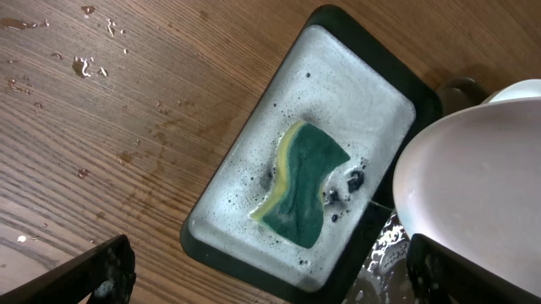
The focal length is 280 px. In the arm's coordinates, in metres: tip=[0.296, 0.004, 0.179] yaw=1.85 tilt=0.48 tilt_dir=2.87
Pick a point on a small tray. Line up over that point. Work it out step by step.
Small tray: pixel (342, 87)
Spot straight below the gripper: (219, 176)
Error right in the image ≈ 0.135 m
Error up in the image ≈ 0.098 m
Image right, in the arm's axes = (cos(yaw), sin(yaw)) = (cos(1.85), sin(1.85)) = (-0.276, 0.961)
Image up, in the arm's axes = (-sin(yaw), cos(yaw)) = (-0.961, -0.276)
Move = error right * image right + error up * image up = 0.135 * (-0.276, 0.961) + 0.098 * (-0.961, -0.276) = (-0.131, 0.103) m
Goal = tip + move = (0.296, 0.004) + (-0.131, 0.103) = (0.165, 0.107) m
Length of the move = sqrt((-0.131)^2 + 0.103^2) = 0.167 m
Lined up before the move (within 0.02 m)? 0.167 >= 0.02, so no
